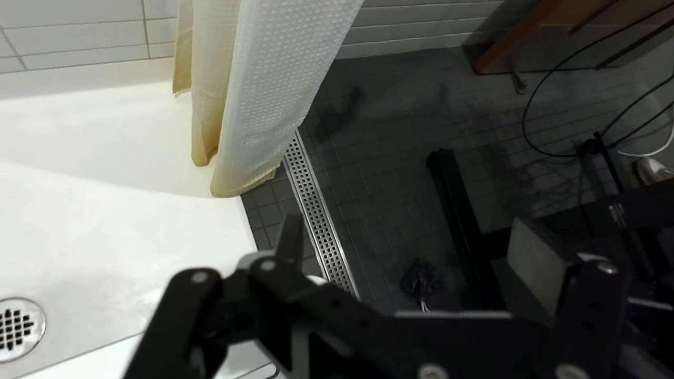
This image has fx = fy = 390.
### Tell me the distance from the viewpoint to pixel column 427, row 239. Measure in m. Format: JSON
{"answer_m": 1.106}

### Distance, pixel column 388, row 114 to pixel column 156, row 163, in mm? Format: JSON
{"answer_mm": 684}

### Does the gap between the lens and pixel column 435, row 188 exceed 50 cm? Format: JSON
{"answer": true}

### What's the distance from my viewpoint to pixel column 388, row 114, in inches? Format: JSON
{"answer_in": 47.8}

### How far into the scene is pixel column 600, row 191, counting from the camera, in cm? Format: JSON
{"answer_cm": 147.7}

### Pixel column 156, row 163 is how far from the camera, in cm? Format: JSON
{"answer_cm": 90.9}

